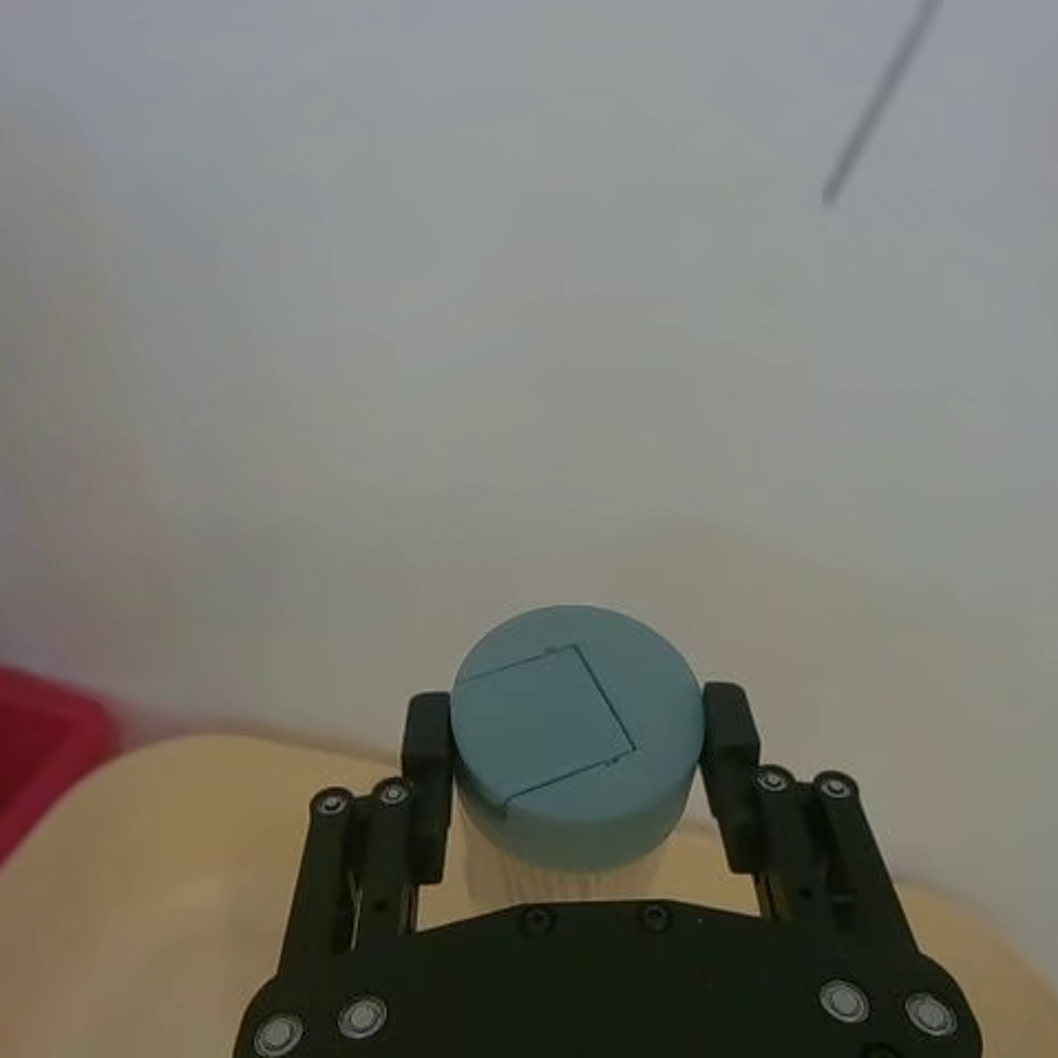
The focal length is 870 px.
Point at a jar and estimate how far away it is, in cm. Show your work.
Position in the image: (573, 741)
Edges: (577, 606), (577, 871)
Apparent size = 871 − 606 = 265 px
Actual size ≈ 5.2 cm
Distance = focal length × actual size / apparent size = 870 × 5.2 / 265 = 17.1 cm
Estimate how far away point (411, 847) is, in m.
0.142
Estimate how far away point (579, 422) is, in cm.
26.0
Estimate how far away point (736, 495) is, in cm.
26.3
